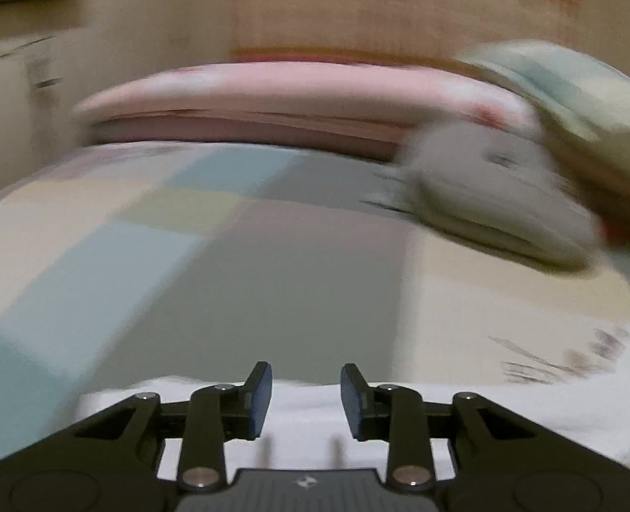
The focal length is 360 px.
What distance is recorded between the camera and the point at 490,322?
0.30m

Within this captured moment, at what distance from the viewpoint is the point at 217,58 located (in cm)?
216.7

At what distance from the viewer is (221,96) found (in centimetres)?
69.8

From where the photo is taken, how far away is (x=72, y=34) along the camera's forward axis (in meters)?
1.11

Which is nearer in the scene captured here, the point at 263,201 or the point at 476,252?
the point at 476,252

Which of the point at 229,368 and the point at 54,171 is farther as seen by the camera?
the point at 54,171

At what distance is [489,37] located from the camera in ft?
5.63

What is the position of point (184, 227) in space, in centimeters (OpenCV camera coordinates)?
(-16.0, -3.8, 42.6)

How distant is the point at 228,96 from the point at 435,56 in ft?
5.70

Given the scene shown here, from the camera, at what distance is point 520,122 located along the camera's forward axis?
0.55m

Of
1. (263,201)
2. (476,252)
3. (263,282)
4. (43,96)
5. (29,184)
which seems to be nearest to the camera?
(263,282)

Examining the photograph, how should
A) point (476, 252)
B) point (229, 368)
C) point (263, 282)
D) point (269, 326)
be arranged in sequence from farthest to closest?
point (476, 252)
point (263, 282)
point (269, 326)
point (229, 368)

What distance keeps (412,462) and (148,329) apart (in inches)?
10.52

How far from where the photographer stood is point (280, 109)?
68.3 centimetres

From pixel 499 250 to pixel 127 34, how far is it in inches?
78.43

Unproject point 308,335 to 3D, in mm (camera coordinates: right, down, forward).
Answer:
(-5, 62, 280)

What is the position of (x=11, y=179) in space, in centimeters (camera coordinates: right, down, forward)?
(-117.6, -33.3, 101.2)

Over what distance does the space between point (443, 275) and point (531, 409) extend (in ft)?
0.56

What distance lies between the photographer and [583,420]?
0.21 metres

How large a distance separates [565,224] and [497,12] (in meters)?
2.07

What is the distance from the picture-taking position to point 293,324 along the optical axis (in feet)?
0.95

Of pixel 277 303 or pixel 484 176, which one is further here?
pixel 484 176

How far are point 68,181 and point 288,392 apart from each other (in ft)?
2.14
